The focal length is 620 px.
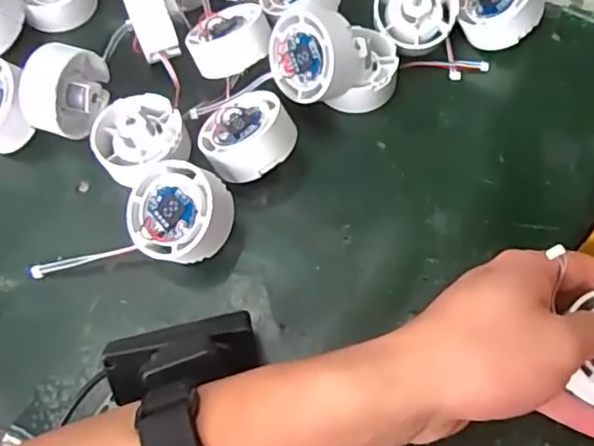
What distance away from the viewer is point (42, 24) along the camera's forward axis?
445 millimetres

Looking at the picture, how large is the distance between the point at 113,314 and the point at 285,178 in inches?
5.01

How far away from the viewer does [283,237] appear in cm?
36.6

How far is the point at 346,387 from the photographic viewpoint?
238 mm

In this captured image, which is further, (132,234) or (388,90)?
(388,90)

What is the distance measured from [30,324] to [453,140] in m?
0.271

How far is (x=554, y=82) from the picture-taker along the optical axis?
40.2cm

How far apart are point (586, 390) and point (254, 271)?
18.4cm

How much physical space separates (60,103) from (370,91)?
190 mm

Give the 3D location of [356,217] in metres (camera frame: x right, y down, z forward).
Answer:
(0.035, -0.003, 0.367)

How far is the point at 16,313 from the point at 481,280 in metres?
0.256

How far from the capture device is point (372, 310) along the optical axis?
0.337 m

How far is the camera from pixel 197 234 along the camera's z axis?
0.330 m

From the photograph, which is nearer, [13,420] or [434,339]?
[434,339]

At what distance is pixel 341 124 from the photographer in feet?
1.312

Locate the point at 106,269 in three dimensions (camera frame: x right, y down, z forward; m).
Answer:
(-0.110, 0.027, 0.364)

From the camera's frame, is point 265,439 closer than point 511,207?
Yes

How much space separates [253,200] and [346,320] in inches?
3.72

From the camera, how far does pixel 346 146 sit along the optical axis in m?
0.393

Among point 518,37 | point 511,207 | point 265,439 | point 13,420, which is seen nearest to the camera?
point 265,439

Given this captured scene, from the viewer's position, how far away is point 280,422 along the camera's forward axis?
0.784ft

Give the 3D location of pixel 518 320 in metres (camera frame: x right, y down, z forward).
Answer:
(0.089, 0.039, 0.244)

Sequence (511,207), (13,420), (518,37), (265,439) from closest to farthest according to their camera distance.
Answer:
(265,439) < (13,420) < (511,207) < (518,37)
